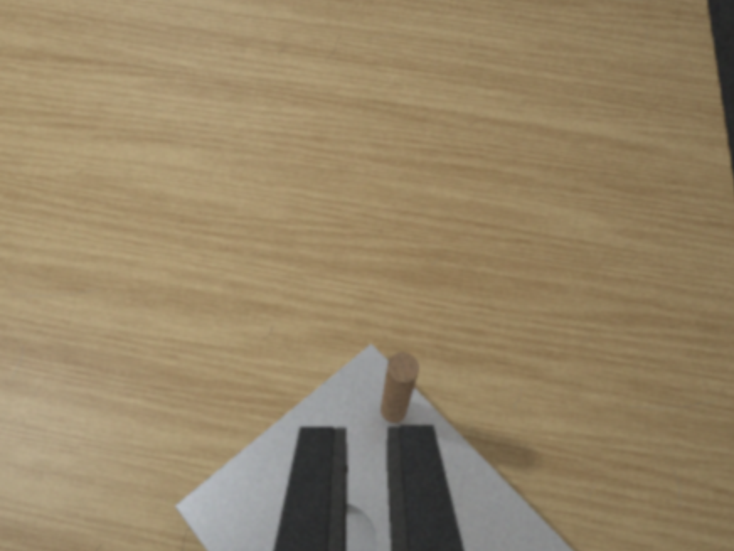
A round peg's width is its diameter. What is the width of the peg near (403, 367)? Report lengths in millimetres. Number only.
11
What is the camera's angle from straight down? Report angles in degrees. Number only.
30
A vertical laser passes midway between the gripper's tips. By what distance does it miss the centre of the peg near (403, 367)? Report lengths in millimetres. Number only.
52
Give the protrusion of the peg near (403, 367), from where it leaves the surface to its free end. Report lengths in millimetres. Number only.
50
